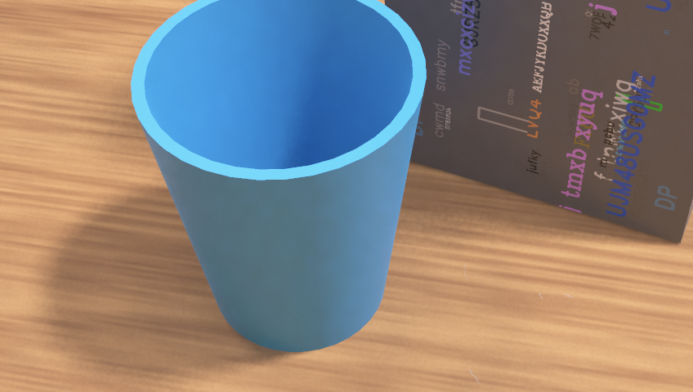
**Question:** Hey, which is nearer the camera, pixel x=51, y=42 or pixel x=271, y=115?
**Answer:** Pixel x=271, y=115

**Question:** What is the Euclidean distance between pixel x=191, y=228 and the cup at x=284, y=113? Answer in inches.
**Answer:** Approximately 1.9 in

**Question:** What's the 3D distance pixel x=245, y=190 to pixel x=51, y=42? Answer in inches.
**Answer:** Approximately 6.8 in

**Question:** Any idea how far pixel x=185, y=103 is from pixel x=684, y=273? Answer in inches.
**Answer:** Approximately 5.6 in

**Question:** need distance pixel x=315, y=292 to pixel x=271, y=115
Answer in inches.
**Answer:** Approximately 2.1 in

**Question:** Quick one: depth of the cup at x=284, y=113? Answer in inches.
**Answer:** Approximately 12.3 in

**Question:** What distance separates pixel x=185, y=103 from the camera? Answer in inches.
**Answer:** Approximately 11.4 in

